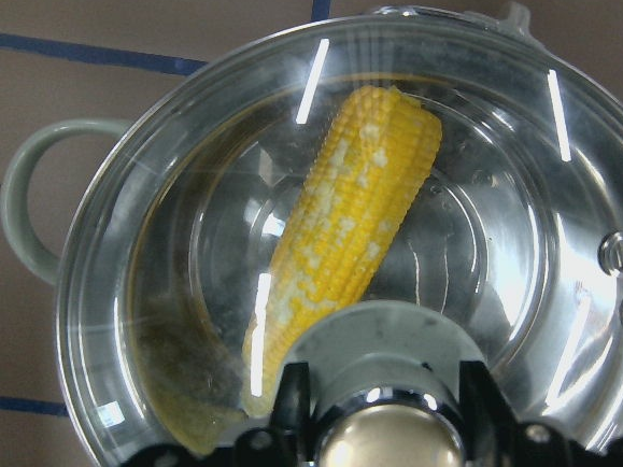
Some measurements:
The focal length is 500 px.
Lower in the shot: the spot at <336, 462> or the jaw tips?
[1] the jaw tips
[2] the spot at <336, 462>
[2] the spot at <336, 462>
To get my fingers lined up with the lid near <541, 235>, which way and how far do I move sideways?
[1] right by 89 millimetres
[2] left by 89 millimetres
[1] right by 89 millimetres
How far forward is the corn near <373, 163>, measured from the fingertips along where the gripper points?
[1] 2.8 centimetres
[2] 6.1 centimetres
[2] 6.1 centimetres
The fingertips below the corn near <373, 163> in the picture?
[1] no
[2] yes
[2] yes
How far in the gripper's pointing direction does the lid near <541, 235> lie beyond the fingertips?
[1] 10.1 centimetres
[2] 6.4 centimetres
[1] 10.1 centimetres
